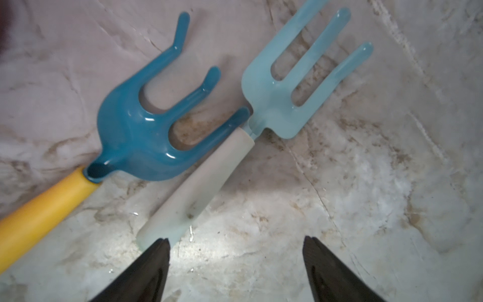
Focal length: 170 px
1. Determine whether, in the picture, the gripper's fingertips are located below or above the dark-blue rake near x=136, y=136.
Below.
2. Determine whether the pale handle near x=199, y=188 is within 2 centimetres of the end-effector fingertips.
No.
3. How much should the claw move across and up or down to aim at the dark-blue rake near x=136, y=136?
Left by 7.3 centimetres / up by 4.3 centimetres.
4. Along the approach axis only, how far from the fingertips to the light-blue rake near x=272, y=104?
6.8 centimetres.
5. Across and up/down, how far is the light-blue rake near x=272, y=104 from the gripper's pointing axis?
Right by 2.5 centimetres / up by 5.9 centimetres.
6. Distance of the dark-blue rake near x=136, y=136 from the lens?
11.9 centimetres.
